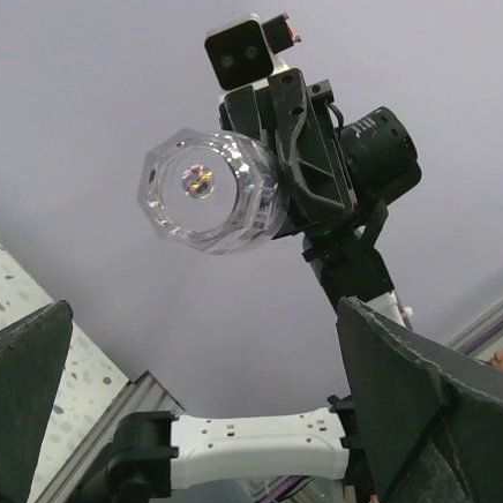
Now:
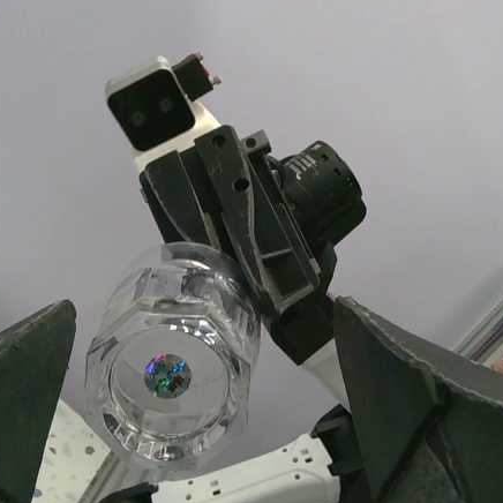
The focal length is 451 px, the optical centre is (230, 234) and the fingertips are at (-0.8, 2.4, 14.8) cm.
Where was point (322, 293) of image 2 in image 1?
[369, 245]
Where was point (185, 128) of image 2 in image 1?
[264, 74]
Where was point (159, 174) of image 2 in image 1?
[234, 102]
